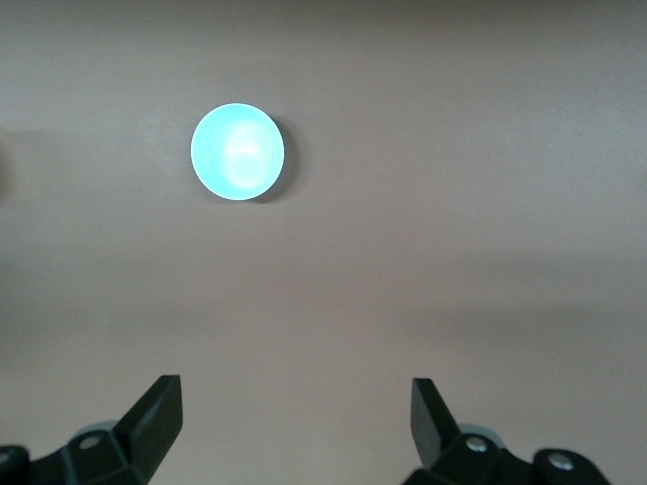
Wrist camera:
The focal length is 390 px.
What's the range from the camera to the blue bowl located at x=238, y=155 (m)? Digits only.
0.532
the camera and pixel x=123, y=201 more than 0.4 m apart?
Yes
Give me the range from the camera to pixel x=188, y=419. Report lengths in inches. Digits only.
23.8
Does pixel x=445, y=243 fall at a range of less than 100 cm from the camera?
Yes
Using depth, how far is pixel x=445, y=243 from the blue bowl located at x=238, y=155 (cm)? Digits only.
30.7
